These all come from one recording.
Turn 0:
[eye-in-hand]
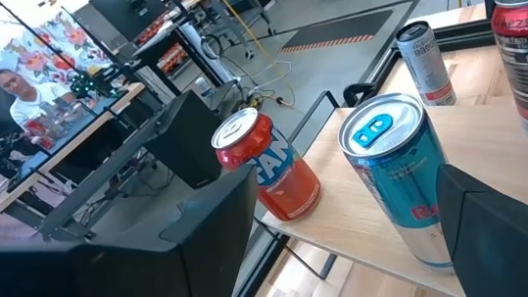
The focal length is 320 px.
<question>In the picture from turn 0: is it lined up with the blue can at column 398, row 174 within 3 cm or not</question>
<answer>no</answer>
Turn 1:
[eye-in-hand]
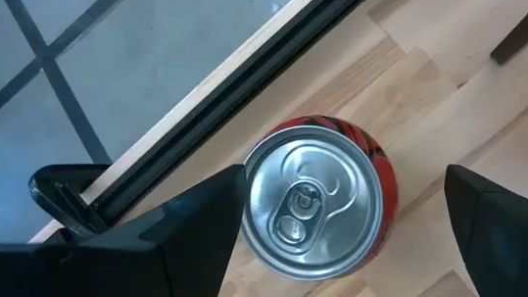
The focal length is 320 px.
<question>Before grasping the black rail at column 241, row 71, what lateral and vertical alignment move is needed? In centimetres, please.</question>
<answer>6.5 cm to the left / 0.9 cm up</answer>
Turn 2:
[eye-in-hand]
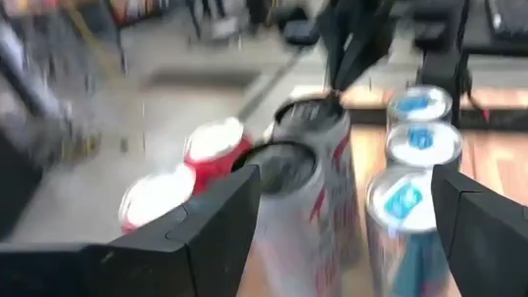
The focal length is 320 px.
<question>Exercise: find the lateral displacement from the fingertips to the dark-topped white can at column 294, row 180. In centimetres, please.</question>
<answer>2.0 cm to the left</answer>
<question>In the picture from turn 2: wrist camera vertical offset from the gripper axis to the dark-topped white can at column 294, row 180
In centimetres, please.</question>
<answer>3.5 cm down</answer>
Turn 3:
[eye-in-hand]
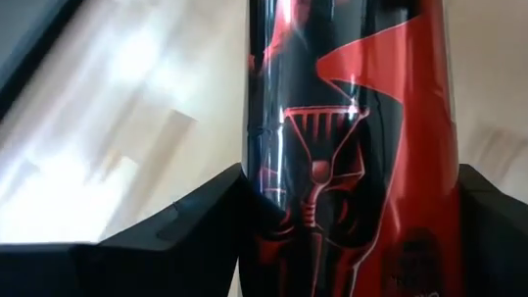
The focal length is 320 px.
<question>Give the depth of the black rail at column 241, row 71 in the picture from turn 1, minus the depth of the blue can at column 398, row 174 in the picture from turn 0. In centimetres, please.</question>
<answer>7.3 cm</answer>
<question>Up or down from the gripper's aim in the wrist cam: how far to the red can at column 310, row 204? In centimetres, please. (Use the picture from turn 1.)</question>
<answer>0.9 cm down</answer>
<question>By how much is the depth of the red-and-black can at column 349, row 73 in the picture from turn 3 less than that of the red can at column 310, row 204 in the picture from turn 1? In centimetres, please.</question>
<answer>3.7 cm</answer>
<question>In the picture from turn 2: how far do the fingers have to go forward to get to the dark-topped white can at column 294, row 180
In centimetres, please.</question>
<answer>6.0 cm</answer>
